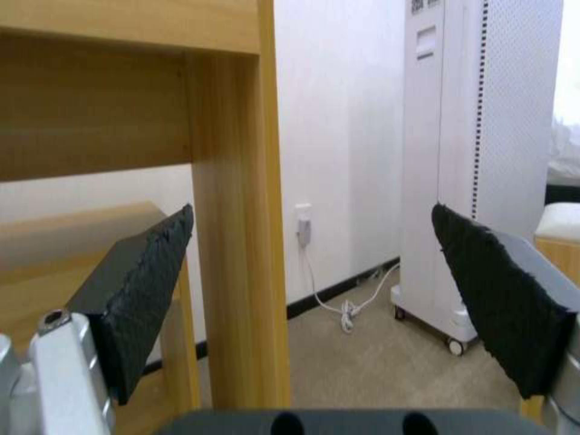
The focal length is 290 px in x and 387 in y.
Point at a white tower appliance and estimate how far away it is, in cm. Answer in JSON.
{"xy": [483, 151], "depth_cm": 94.0}
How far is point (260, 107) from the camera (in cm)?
39.9
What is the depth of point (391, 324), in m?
1.257
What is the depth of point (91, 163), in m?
0.610
